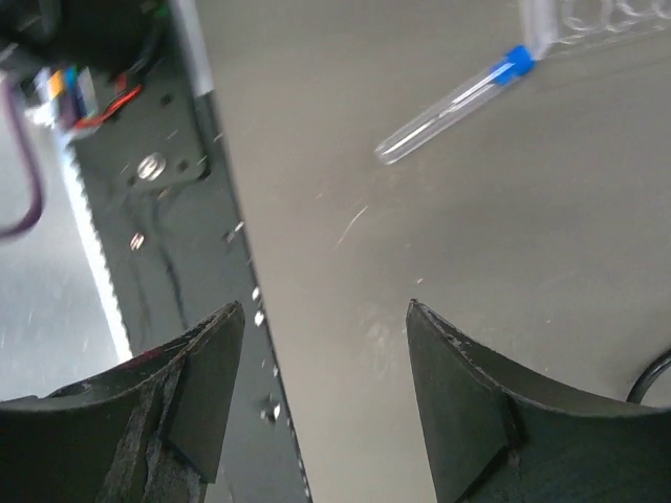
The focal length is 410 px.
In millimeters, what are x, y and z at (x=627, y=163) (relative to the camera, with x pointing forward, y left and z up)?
(195, -140, 44)

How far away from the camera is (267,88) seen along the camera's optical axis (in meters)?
0.237

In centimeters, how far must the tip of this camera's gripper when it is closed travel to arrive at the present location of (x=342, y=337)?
11.4

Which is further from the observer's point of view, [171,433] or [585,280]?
[585,280]

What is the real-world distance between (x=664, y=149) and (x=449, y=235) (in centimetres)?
10.5

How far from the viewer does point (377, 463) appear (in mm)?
270

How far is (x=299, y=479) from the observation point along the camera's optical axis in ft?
0.948

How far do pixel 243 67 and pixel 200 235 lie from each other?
107 millimetres

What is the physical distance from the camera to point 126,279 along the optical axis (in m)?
0.291

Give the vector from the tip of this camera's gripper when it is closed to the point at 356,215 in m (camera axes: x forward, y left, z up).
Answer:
(0.089, -0.016, 0.043)

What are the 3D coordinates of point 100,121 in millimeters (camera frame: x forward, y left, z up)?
(265, 154, 87)

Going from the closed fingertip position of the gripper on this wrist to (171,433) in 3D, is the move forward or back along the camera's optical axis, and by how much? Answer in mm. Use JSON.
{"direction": "back", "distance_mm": 69}

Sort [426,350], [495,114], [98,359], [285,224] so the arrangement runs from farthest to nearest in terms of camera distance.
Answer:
1. [98,359]
2. [285,224]
3. [495,114]
4. [426,350]

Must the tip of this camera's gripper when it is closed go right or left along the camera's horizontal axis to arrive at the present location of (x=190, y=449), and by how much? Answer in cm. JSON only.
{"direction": "left", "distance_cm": 2.9}

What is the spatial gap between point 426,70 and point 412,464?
0.236 m

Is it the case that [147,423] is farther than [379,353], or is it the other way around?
[379,353]

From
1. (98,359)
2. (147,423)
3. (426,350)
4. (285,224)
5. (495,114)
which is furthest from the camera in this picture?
(98,359)

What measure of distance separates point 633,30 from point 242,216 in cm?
22.1

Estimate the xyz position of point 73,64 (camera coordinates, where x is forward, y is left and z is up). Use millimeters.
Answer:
(211, 136, 99)

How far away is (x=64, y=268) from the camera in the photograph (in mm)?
305

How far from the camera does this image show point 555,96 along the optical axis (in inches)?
7.76

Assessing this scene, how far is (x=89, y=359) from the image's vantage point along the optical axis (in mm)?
317

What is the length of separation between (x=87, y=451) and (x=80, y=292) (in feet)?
0.979

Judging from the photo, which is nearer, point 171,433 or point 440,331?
point 171,433

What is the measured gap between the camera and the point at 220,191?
0.847 feet

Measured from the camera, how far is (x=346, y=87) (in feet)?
0.736

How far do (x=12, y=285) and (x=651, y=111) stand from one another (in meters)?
0.436
